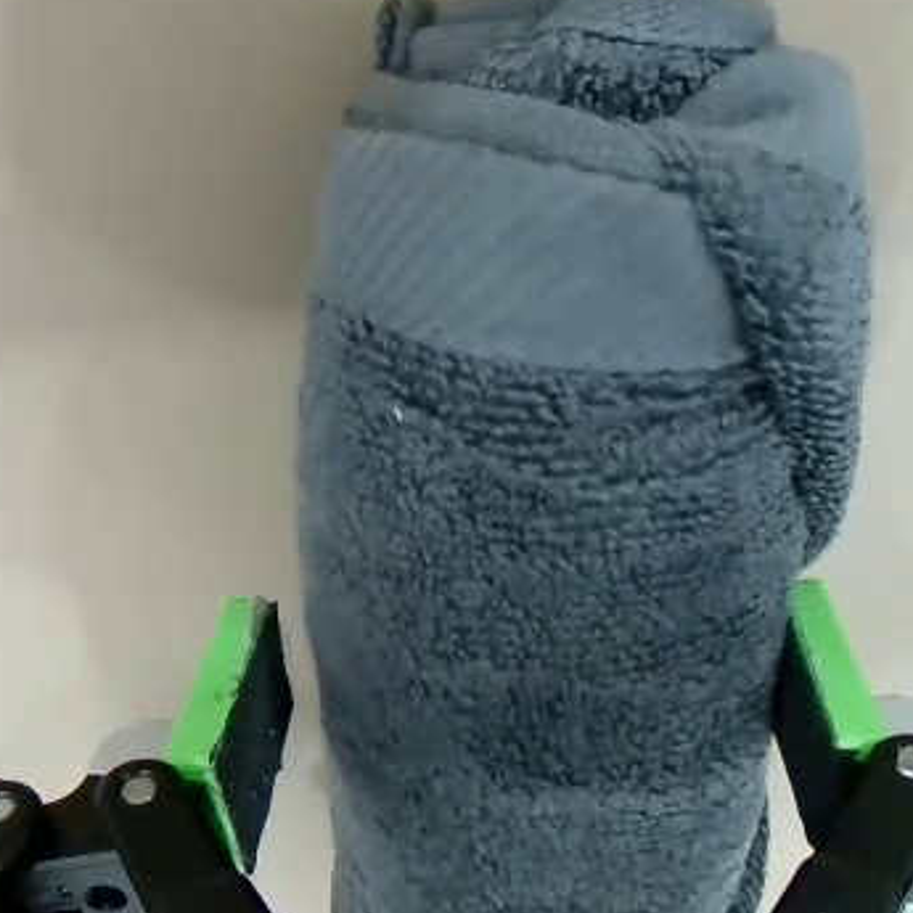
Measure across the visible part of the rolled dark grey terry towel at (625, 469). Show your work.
Physical size ~ 7.6 cm
Endpoints: (300, 469), (853, 469)
Size in pixels = 853 - 300 = 553 px
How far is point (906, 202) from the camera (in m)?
0.200
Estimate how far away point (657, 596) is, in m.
0.118
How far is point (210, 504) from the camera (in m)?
0.168
